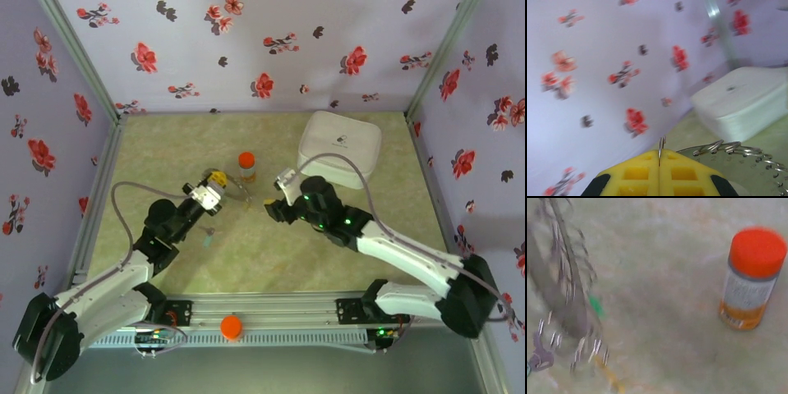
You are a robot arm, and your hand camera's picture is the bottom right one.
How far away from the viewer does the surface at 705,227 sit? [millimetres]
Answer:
465 mm
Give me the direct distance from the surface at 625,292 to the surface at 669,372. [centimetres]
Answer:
12.6 cm
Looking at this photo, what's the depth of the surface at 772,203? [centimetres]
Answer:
49.8 cm
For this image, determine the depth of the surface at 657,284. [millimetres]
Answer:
396 mm
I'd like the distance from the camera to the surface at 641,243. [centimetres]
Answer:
45.0 cm
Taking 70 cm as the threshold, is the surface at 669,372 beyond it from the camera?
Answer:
no
